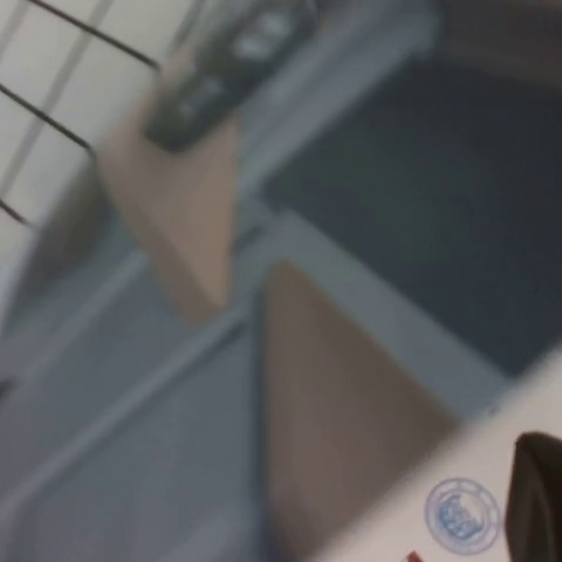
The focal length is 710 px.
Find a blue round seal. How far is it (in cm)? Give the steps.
Location: (463, 514)
Opposite edges: (431, 532), (494, 500)
Span in the image = sqrt((494 - 431)**2 + (532 - 500)**2) = 71 px
Physical span ~ 1.7 cm
Distance = focal length * physical span / span in the image = 710 * 1.7 / 71 = 17.0 cm
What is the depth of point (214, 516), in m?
0.200
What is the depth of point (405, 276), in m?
0.182
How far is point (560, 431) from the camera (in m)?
0.159
